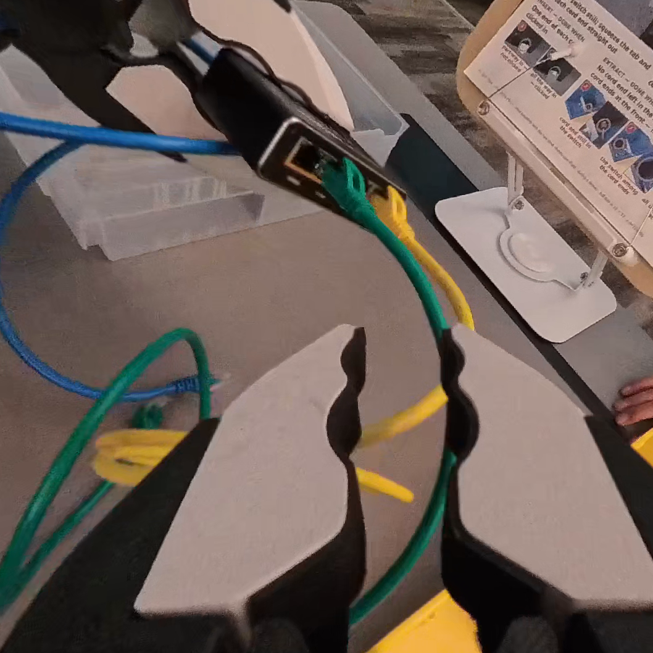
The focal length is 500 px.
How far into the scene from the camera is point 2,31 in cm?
28.2

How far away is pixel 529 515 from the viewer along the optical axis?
69mm

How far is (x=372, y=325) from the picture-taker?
0.46 meters

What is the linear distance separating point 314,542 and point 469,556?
0.02 m

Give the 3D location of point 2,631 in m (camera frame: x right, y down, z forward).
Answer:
(-0.163, 0.159, 0.280)

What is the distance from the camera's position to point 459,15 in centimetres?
315.0

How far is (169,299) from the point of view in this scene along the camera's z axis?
430mm

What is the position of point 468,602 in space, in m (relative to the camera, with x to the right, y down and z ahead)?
(0.022, 0.042, 0.069)

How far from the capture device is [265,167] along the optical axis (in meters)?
0.21

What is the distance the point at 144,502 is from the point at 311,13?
876mm

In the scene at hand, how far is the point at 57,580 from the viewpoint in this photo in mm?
71

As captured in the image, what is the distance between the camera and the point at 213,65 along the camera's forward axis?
0.23 metres

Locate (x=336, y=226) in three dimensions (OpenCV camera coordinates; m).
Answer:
(0.017, -0.102, 0.533)

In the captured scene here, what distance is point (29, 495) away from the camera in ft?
1.05
